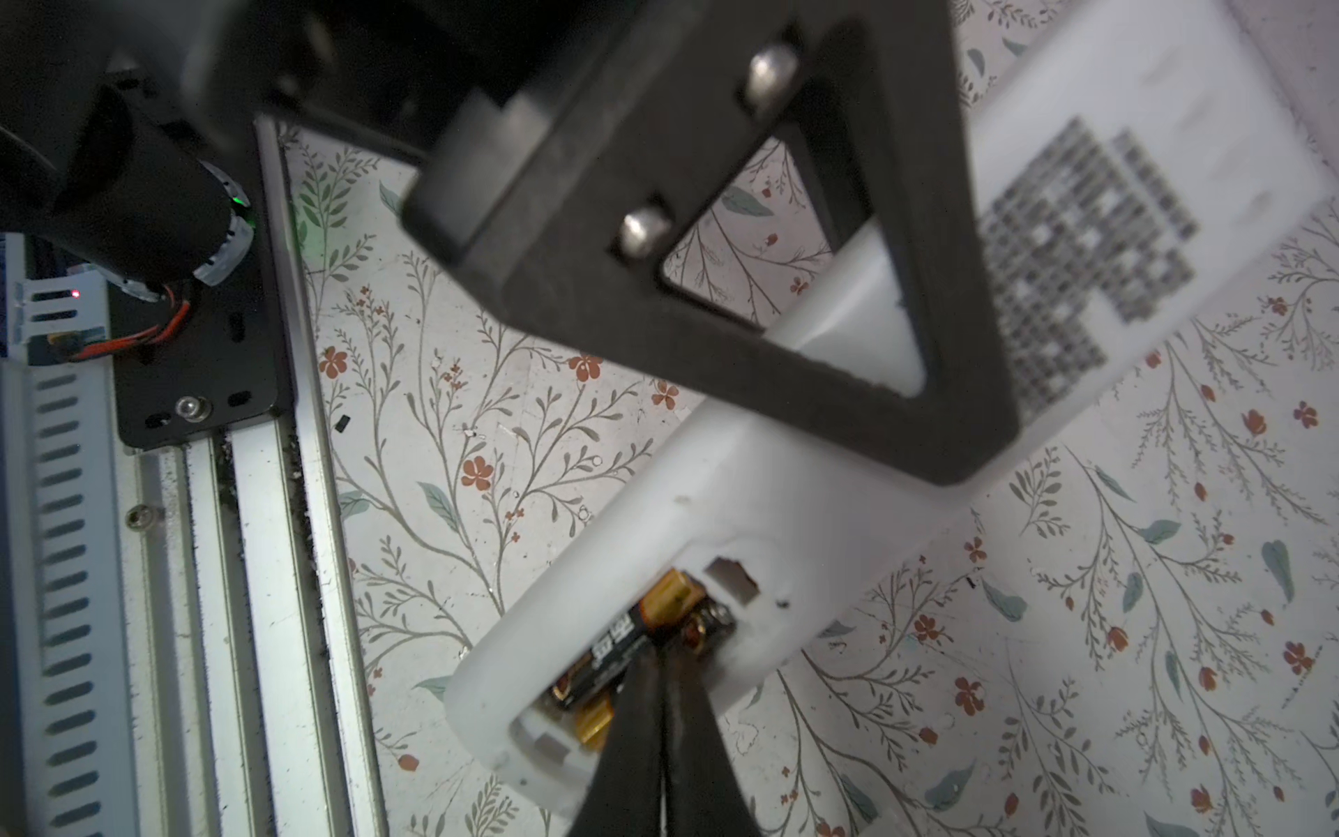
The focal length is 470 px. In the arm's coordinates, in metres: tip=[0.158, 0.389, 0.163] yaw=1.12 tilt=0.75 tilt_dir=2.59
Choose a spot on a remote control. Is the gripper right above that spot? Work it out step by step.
Remote control: at (761, 492)
Where the gripper would land: (633, 601)
Offset right in the picture ≈ 0.017 m
Offset up in the picture ≈ 0.032 m
Picture right, in the arm's axes = (cos(yaw), sin(yaw)) = (cos(1.12), sin(1.12)) = (0.436, 0.900)
Picture up, in the arm's axes = (-sin(yaw), cos(yaw)) = (-0.900, 0.436)
Move = offset right × picture right + offset up × picture up = 0.017 × (0.436, 0.900) + 0.032 × (-0.900, 0.436) = (-0.021, 0.029) m
Goal = tip + move = (0.158, 0.389) + (-0.021, 0.029) = (0.137, 0.418) m
Length of the move = √((-0.021)² + 0.029²) = 0.036 m
Lined up (within 0.02 m)? 0.036 ≥ 0.02, so no
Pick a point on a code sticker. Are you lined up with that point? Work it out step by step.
Code sticker: at (1072, 267)
Where the gripper would land: (633, 601)
Offset right in the picture ≈ 0.061 m
Offset up in the picture ≈ 0.062 m
Picture right, in the arm's axes = (cos(yaw), sin(yaw)) = (cos(1.12), sin(1.12)) = (0.436, 0.900)
Picture up, in the arm's axes = (-sin(yaw), cos(yaw)) = (-0.900, 0.436)
Move = offset right × picture right + offset up × picture up = 0.061 × (0.436, 0.900) + 0.062 × (-0.900, 0.436) = (-0.029, 0.082) m
Goal = tip + move = (0.158, 0.389) + (-0.029, 0.082) = (0.129, 0.471) m
Length of the move = √((-0.029)² + 0.082²) = 0.087 m
Lined up (within 0.02 m)? 0.087 ≥ 0.02, so no
